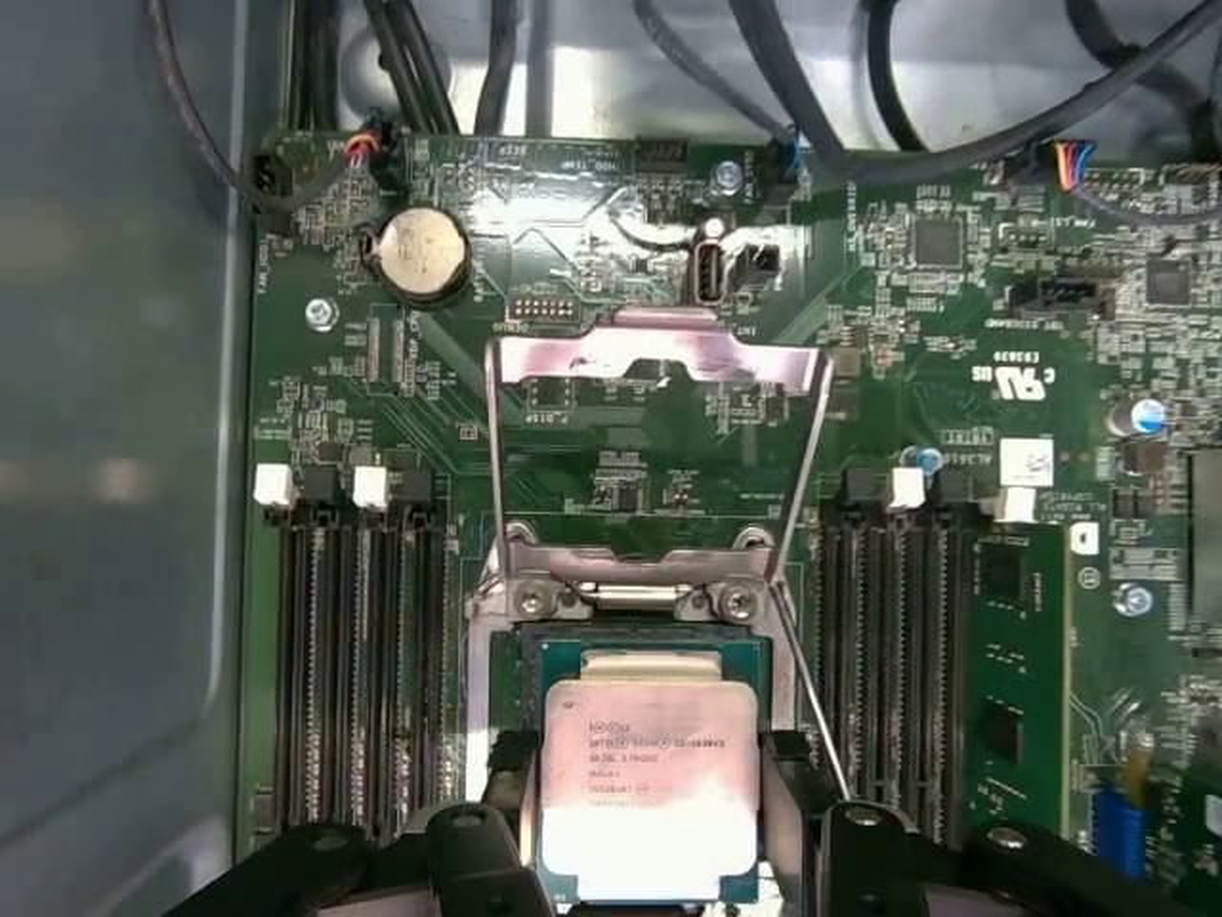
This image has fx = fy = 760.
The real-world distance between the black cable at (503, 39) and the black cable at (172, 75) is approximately 8.7cm.
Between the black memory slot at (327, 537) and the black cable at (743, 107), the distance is 14.8cm.
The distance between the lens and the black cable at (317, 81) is 19.1cm.
